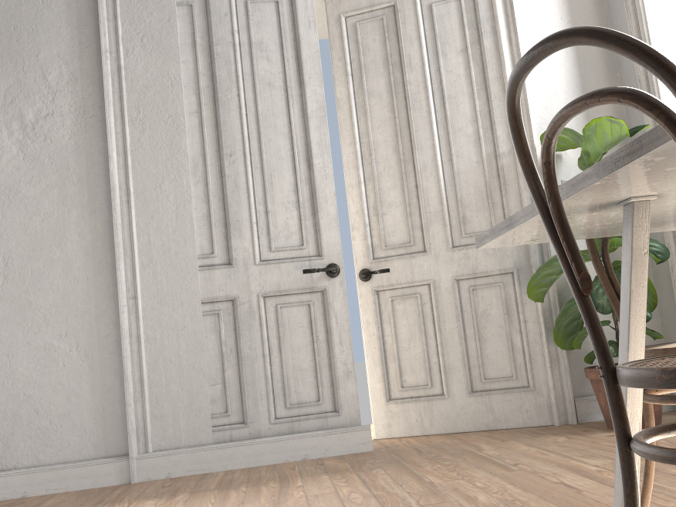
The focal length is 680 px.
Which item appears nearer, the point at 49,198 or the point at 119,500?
the point at 119,500

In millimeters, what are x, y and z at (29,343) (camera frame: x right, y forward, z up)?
(-1584, 3553, -465)

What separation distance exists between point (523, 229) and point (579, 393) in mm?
2573

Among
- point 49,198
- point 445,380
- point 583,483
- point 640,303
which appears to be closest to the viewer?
point 640,303

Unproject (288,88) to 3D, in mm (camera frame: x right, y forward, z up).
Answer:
(-283, 3938, 943)

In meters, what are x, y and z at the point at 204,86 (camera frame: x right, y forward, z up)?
(-0.75, 3.90, 0.94)

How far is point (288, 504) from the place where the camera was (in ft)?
8.20

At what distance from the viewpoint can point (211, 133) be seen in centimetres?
386

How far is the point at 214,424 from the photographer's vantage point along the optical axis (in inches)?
142

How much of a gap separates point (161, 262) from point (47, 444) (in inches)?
42.3

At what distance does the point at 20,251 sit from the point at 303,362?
5.23 ft

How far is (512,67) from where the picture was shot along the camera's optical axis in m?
4.05

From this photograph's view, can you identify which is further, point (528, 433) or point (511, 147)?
point (511, 147)

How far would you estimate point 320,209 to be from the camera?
3833mm

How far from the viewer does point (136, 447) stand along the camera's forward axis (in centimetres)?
351

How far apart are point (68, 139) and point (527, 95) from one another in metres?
2.59

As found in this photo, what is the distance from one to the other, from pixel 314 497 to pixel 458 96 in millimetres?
2586

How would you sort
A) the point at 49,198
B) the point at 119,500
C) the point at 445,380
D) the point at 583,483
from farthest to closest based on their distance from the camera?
1. the point at 445,380
2. the point at 49,198
3. the point at 119,500
4. the point at 583,483

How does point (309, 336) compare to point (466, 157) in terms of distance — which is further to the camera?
point (466, 157)

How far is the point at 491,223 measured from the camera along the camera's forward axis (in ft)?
13.1

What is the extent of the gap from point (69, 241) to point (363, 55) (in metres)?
2.10

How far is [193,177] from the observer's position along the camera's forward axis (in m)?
3.81

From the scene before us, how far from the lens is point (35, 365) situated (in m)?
3.54
